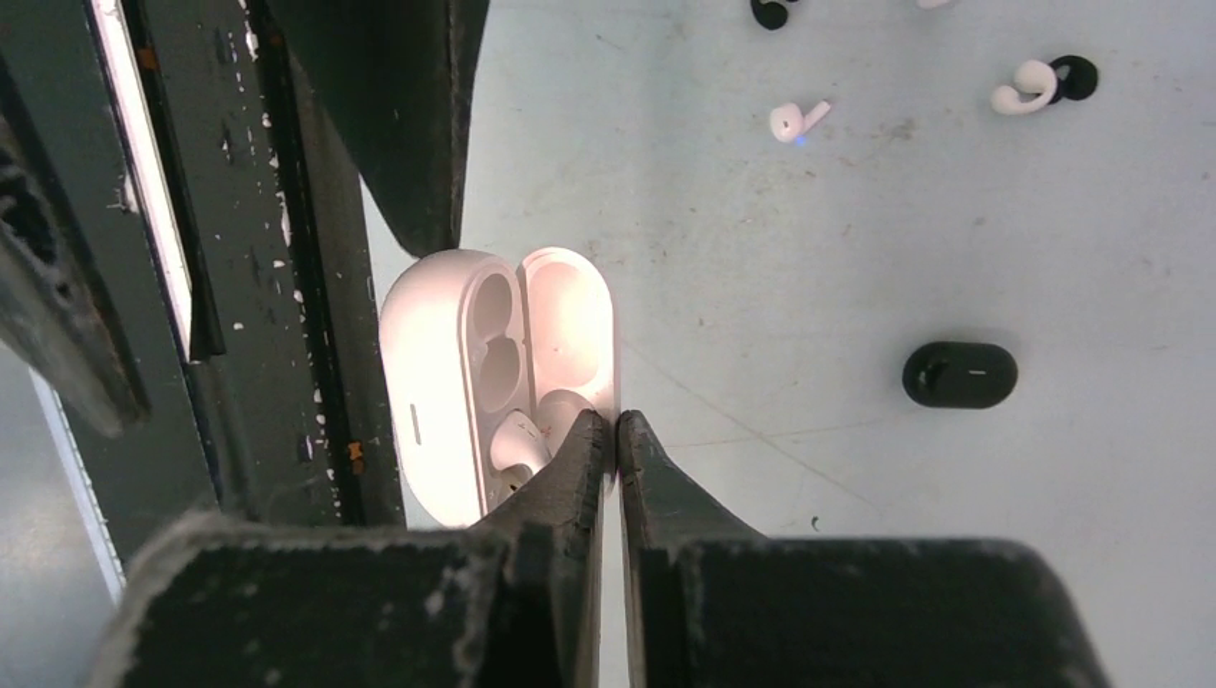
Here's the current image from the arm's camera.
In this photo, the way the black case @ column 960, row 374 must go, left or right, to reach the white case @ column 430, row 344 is left.
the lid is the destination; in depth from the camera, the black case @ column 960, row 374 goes closer
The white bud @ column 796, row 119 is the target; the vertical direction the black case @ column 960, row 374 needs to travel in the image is up.
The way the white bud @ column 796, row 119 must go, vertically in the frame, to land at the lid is down.
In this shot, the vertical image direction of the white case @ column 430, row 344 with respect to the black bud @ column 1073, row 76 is down.
